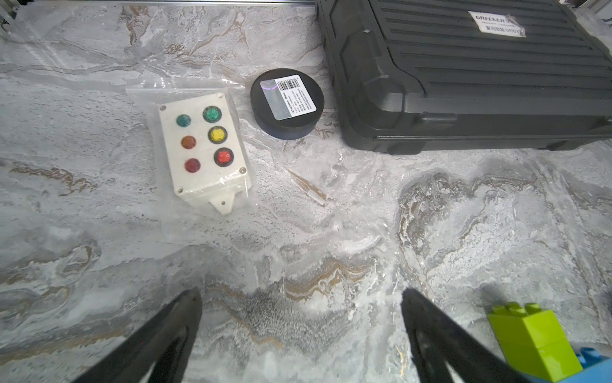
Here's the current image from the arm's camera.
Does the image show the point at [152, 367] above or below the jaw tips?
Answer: Below
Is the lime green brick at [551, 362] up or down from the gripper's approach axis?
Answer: Down
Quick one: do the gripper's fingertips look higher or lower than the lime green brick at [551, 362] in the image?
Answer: Higher
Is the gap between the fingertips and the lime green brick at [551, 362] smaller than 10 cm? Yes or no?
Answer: No
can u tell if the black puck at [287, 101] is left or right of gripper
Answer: Left
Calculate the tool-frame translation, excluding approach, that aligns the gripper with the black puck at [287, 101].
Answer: 1.5 cm left, 5.5 cm up
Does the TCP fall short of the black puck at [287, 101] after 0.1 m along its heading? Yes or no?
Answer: Yes
